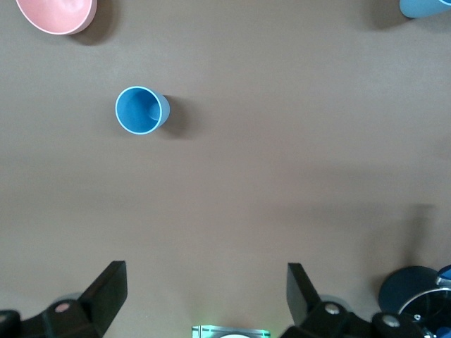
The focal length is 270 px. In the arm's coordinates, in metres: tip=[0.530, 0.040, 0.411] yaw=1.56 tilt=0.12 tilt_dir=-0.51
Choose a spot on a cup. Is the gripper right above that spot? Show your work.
Cup: pixel (143, 109)
Going straight down, the gripper lands at: (231, 154)
Gap right in the image ≈ -0.175 m
Gap up in the image ≈ 0.095 m
Image right, in the arm's axes = (cos(yaw), sin(yaw)) = (cos(1.56), sin(1.56)) = (0.011, 1.000)
Image up, in the arm's axes = (-sin(yaw), cos(yaw)) = (-1.000, 0.011)
Move = gap right × image right + gap up × image up = -0.175 × (0.011, 1.000) + 0.095 × (-1.000, 0.011) = (-0.097, -0.174) m
Target = tip + move = (0.530, 0.040) + (-0.097, -0.174) = (0.433, -0.134) m
Distance to move = √((-0.097)² + (-0.174)²) = 0.199 m
Lined up (within 0.02 m)? 0.199 ≥ 0.02, so no
